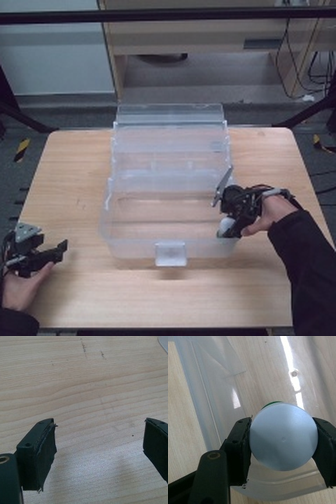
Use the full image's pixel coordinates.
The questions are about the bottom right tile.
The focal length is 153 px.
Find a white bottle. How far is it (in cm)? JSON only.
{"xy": [283, 437], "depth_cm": 8.6}
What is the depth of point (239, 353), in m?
0.176
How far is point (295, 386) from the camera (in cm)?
17.7
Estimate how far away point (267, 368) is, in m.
0.176
